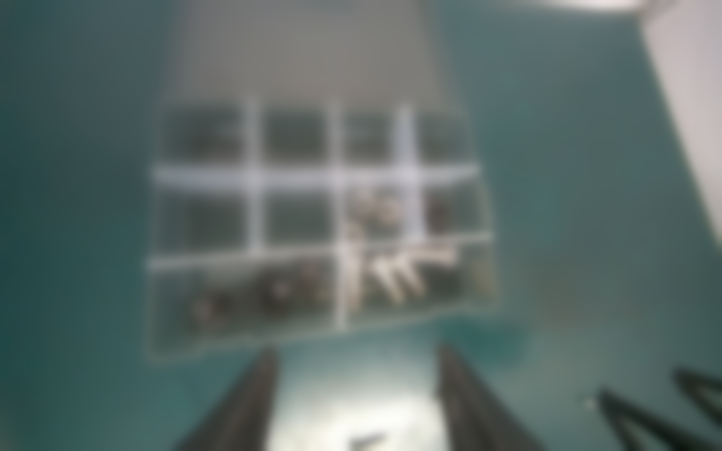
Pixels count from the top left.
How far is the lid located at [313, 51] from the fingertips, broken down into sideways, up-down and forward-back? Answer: Left: 1.9 inches, up: 4.7 inches, forward: 11.6 inches.
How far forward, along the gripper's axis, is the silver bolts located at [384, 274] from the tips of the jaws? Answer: About 5.5 inches.
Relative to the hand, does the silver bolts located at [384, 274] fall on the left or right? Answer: Right.
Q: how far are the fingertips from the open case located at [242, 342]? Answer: About 5.5 inches.
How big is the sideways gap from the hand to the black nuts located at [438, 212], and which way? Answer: Right: 3.8 inches.
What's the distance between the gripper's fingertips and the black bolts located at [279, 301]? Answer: About 6.1 inches.
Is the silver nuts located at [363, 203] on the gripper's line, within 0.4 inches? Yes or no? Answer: No.
